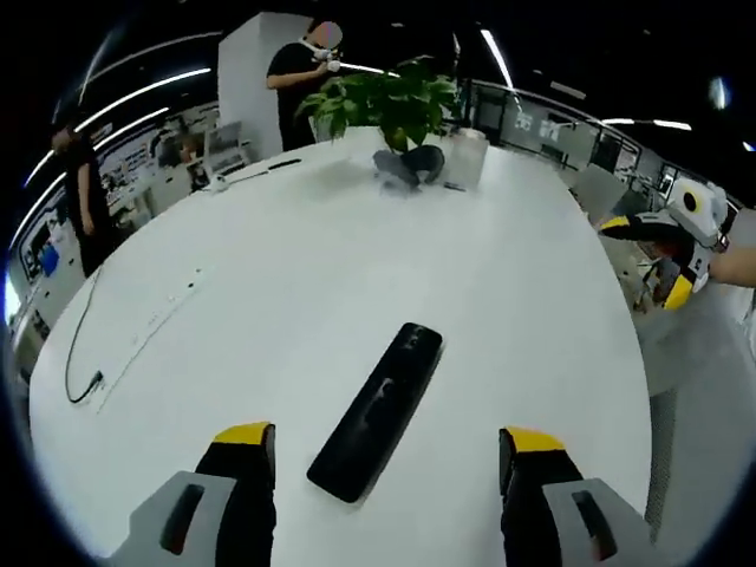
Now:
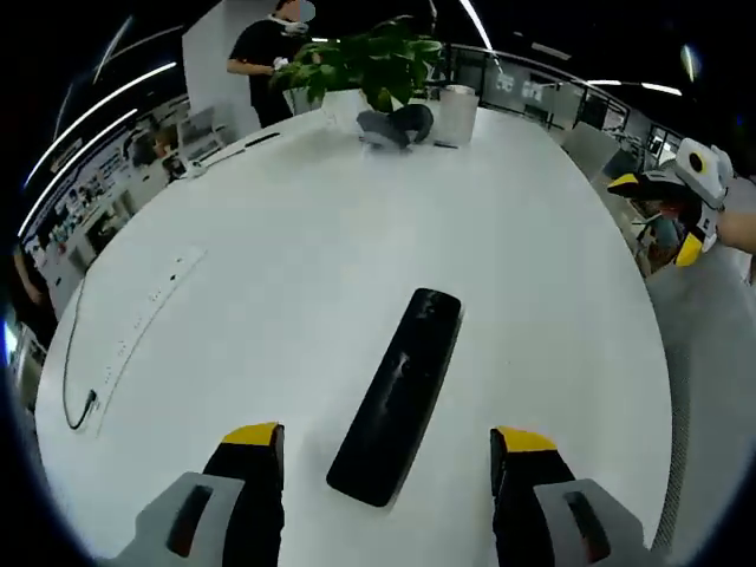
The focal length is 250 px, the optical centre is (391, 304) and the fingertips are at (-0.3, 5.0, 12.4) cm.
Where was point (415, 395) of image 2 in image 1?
[393, 413]
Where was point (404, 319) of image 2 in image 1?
[390, 348]
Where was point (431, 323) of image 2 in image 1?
[414, 353]
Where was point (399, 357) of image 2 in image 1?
[382, 380]
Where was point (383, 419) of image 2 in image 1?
[361, 429]
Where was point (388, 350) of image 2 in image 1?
[372, 373]
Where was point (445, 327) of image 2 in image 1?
[426, 358]
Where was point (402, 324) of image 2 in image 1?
[387, 352]
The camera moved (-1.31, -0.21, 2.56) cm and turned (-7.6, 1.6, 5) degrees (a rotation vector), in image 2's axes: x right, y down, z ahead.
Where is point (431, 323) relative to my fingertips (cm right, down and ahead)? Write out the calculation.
Same point in image 1: (414, 353)
Lens distortion: small
With the camera's turn undone = (414, 353) rotated by (7.6, -1.6, -5) degrees = (409, 317)
Disparity in x = 409 - 431 = -22 px
Pixels from centre = 409 - 391 = 18 px
Depth = (focal length * move right - pixels from centre * move ahead) / disparity = (250 * (-1.31) - 18 * 2.56) / (-22) = (-327.5 - 46.08) / (-22) = -373.58 / (-22) = 17.0 cm
Right of the camera = (x - centre x) * depth / focal length = (431 - 391) * 17.0 / 250 = 2.7 cm
Down from the camera = (y - centre y) * depth / focal length = (323 - 304) * 17.0 / 250 = 1.3 cm
From the fingertips = (right, down, depth) - fingertips = (2.7, 1.3, 17.0) - (-0.3, 5.0, 12.4) = (3.0, -3.7, 4.6) cm
Between the fingers? no
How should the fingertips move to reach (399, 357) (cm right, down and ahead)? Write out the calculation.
Same point in image 1: (382, 380)
Lens distortion: small
With the camera's turn undone = (382, 380) rotated by (7.6, -1.6, -5) degrees = (380, 346)
Disparity in x = 380 - 399 = -19 px
Pixels from centre = 380 - 391 = -11 px
Depth = (focal length * move right - pixels from centre * move ahead) / disparity = (250 * (-1.31) - (-11) * 2.56) / (-19) = (-327.5 - (-28.16)) / (-19) = -299.34 / (-19) = 15.8 cm
Right of the camera = (x - centre x) * depth / focal length = (399 - 391) * 15.8 / 250 = 0.5 cm
Down from the camera = (y - centre y) * depth / focal length = (357 - 304) * 15.8 / 250 = 3.3 cm
From the fingertips = (right, down, depth) - fingertips = (0.5, 3.3, 15.8) - (-0.3, 5.0, 12.4) = (0.8, -1.7, 3.4) cm
Between the fingers? no
